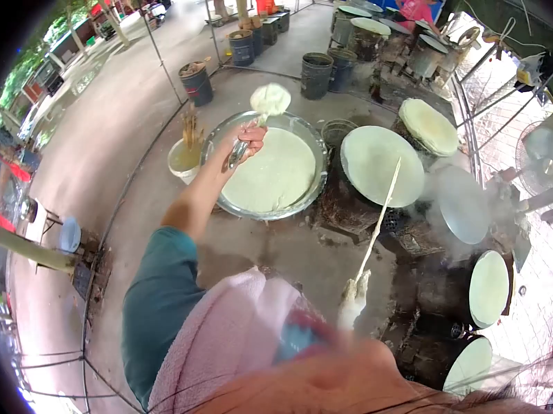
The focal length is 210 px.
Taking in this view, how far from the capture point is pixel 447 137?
835 millimetres

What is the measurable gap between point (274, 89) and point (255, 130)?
0.20 metres

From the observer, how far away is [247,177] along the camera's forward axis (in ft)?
3.06

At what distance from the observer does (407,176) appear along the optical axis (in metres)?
0.75

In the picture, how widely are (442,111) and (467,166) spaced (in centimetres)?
68.7

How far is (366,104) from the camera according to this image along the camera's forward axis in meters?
1.90

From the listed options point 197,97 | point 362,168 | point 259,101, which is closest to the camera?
point 259,101

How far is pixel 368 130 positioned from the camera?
828 millimetres

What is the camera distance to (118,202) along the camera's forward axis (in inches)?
64.97

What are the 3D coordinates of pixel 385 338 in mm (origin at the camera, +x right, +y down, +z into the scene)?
(774, 952, 1170)

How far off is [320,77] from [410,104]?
105.0cm

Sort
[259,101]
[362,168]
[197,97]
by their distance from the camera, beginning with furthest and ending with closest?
1. [197,97]
2. [362,168]
3. [259,101]

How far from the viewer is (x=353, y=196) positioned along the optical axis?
2.647 ft

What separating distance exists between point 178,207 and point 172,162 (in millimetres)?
812

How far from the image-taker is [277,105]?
522mm

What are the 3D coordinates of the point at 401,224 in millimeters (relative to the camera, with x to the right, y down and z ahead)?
(675, 86, 1008)

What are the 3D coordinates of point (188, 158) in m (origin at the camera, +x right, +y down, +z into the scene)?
(-0.495, -0.276, 1.103)

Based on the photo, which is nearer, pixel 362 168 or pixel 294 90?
pixel 362 168

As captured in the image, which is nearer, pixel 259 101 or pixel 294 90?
pixel 259 101

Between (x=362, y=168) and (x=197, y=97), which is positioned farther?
(x=197, y=97)

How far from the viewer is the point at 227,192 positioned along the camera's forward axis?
92.2cm

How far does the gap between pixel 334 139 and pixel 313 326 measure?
4.318 feet

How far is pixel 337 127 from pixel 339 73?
89.1 cm
